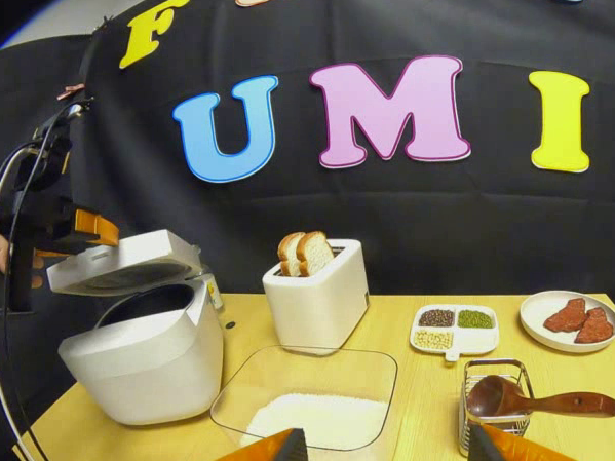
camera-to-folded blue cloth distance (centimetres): not visible
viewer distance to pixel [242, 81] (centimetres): 78.6
